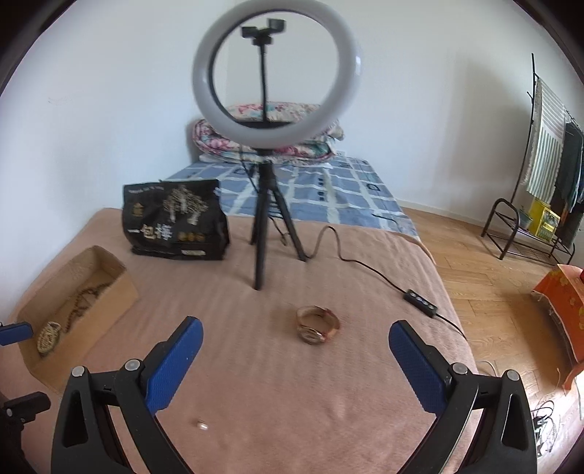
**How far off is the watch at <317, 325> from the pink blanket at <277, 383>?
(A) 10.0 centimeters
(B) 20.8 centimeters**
(A)

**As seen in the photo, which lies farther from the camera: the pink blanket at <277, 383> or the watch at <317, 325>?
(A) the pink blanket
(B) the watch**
(B)

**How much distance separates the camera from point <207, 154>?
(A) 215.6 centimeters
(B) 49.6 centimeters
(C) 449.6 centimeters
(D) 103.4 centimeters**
(D)

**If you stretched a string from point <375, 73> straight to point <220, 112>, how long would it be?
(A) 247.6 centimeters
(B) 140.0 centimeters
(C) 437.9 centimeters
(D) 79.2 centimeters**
(B)

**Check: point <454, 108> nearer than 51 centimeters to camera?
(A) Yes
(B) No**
(B)

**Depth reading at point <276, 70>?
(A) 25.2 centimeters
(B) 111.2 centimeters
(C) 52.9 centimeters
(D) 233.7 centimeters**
(B)

